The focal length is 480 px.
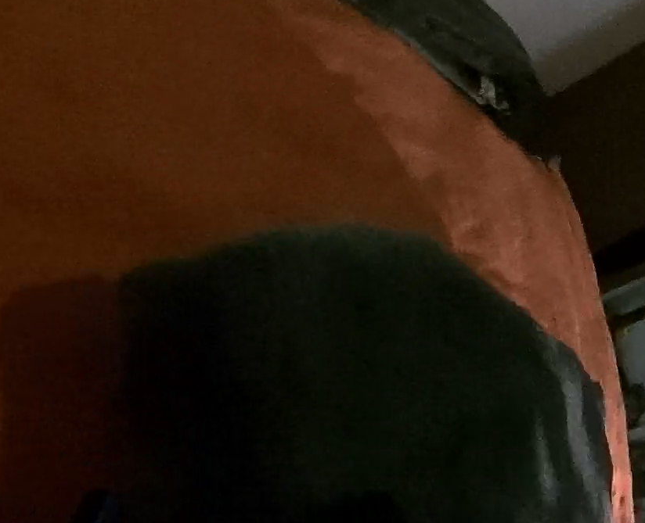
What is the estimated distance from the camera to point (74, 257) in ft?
0.484

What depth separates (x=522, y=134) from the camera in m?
0.720

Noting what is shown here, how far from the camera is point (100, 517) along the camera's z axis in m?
0.088

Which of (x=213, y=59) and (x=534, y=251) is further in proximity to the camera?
(x=534, y=251)

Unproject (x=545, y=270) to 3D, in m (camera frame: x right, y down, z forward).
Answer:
(0.255, -0.001, 0.509)

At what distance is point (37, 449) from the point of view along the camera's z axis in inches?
4.39

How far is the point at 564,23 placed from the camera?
1.194 metres

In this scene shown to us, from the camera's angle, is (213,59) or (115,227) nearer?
(115,227)

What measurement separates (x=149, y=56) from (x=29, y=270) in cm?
14.3

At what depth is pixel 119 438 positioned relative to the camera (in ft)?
0.425

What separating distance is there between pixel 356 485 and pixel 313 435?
0.018 meters

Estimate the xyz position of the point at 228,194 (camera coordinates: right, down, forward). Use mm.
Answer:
(-41, -31, 214)

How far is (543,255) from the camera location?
524 mm

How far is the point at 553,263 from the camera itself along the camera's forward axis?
54.7 centimetres

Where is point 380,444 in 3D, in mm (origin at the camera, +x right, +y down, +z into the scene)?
(17, 49, 125)

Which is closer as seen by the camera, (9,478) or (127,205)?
(9,478)

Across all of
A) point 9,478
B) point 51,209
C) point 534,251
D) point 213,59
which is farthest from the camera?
point 534,251

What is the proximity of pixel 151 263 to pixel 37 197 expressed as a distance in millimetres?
48

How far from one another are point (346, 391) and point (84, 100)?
0.526 feet

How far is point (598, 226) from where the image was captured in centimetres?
124.8

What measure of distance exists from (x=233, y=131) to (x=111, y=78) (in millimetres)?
67

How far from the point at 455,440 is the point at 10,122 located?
0.634 ft

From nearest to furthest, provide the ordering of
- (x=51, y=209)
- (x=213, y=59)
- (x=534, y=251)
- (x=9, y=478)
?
(x=9, y=478), (x=51, y=209), (x=213, y=59), (x=534, y=251)
